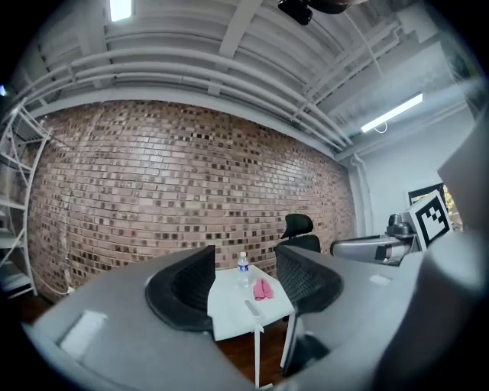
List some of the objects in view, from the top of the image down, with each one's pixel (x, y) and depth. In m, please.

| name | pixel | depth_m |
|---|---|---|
| black office chair | [297, 224] | 0.785 |
| clear plastic bottle | [243, 263] | 0.586 |
| pink cloth | [262, 289] | 0.478 |

